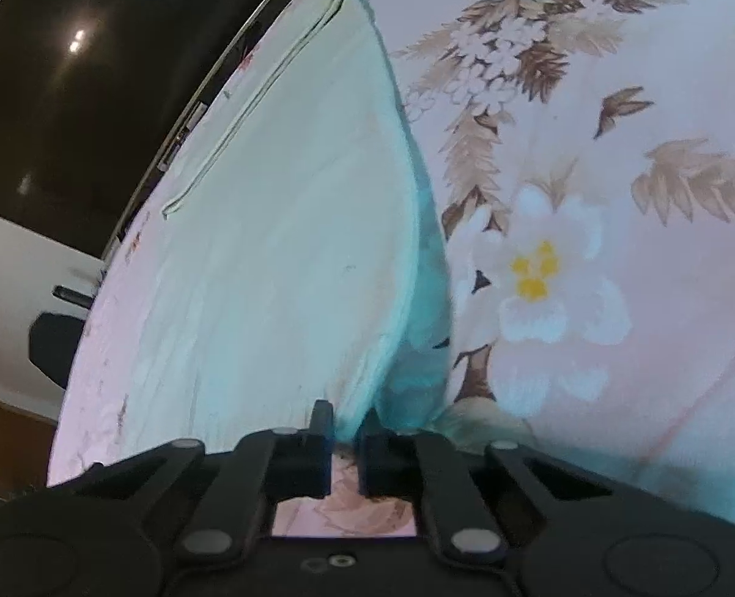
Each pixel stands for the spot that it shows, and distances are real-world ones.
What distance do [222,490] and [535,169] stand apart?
12.3 cm

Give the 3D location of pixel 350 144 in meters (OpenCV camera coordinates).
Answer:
(-0.008, -0.080, 0.229)

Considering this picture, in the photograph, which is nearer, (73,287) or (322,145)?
(322,145)

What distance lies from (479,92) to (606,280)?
101 millimetres

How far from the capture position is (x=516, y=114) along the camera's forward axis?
0.148m

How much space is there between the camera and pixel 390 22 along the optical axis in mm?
261

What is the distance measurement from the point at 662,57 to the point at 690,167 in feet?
0.144

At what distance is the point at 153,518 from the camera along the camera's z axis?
0.061 m

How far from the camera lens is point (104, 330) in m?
0.671

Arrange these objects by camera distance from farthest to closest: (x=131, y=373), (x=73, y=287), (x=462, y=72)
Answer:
(x=73, y=287)
(x=131, y=373)
(x=462, y=72)

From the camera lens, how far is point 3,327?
216.2 cm

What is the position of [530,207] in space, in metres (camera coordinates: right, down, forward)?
(0.049, -0.027, 0.130)

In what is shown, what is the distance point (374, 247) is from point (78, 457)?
0.627 metres

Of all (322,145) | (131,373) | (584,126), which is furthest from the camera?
(131,373)

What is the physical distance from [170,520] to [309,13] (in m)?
0.496

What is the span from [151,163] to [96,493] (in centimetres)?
139.7

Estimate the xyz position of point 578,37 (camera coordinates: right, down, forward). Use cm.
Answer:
(7.7, -9.5, 13.5)

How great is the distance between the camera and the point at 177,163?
700 millimetres

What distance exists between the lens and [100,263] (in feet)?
6.240

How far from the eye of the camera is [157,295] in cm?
45.1

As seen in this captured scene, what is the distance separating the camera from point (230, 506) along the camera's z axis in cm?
6.5

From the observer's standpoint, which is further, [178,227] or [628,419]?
[178,227]

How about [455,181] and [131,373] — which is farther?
[131,373]
